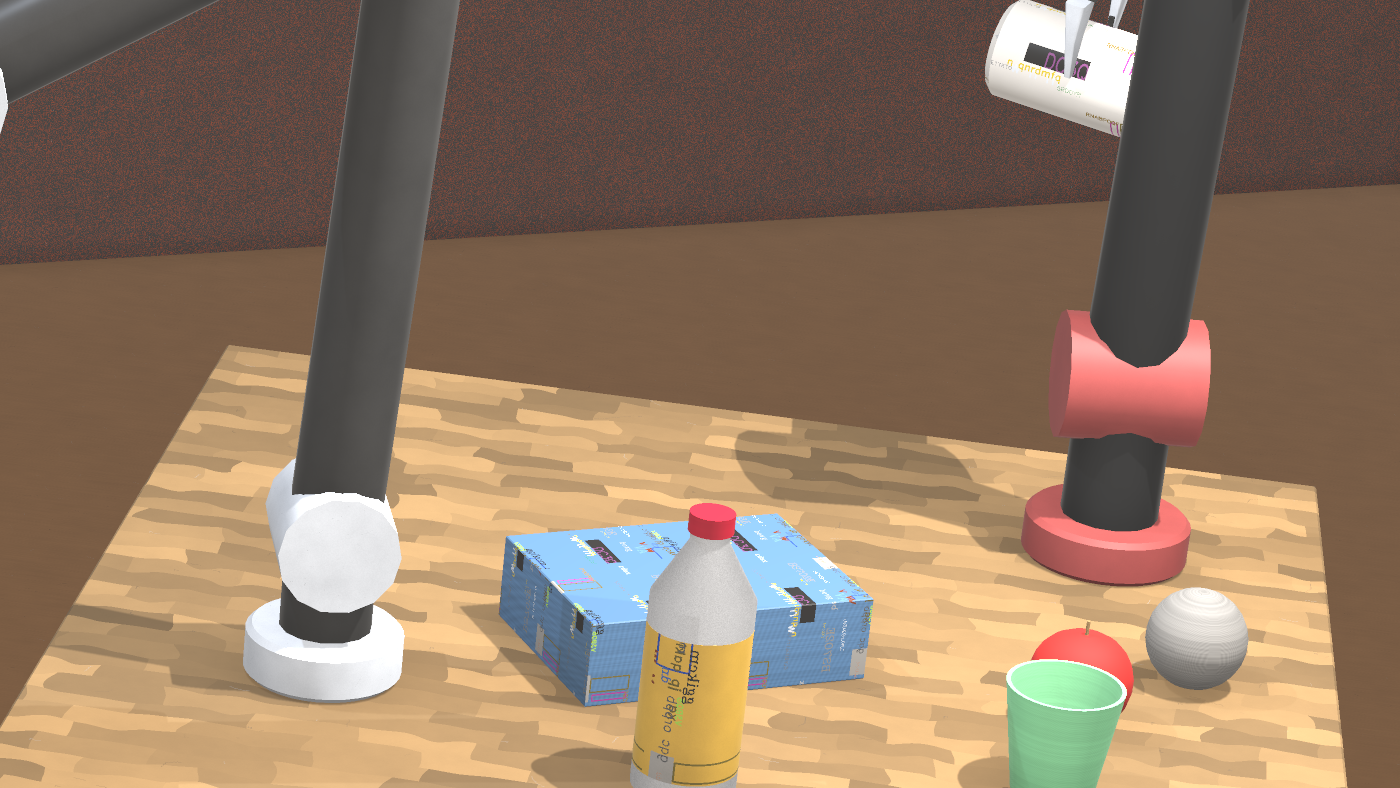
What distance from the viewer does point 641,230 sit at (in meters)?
6.68

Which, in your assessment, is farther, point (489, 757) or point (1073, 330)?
point (1073, 330)

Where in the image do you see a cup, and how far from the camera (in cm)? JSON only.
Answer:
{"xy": [1060, 723], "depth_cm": 279.7}

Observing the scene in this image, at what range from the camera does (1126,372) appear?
3.15 meters

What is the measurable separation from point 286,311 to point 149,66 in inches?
16.27

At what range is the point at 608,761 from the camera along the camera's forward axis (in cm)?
282.7

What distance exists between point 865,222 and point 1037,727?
4058 mm

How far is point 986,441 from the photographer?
235.32 inches

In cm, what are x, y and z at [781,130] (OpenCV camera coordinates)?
(12.8, -41.4, 674.1)

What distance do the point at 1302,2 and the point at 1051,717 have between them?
445.1 centimetres

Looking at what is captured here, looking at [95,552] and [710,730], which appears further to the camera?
[95,552]

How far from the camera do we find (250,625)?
2.89 meters

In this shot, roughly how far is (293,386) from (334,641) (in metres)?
0.57

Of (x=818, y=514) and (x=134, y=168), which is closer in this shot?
(x=818, y=514)

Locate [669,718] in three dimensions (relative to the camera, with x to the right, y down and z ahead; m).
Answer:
(-0.020, 0.208, 2.756)

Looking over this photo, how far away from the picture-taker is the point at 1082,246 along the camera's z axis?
6832mm

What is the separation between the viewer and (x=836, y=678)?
2.98 metres

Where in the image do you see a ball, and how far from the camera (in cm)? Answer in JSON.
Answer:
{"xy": [1196, 638], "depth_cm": 299.1}

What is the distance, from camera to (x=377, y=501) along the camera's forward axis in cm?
284.7
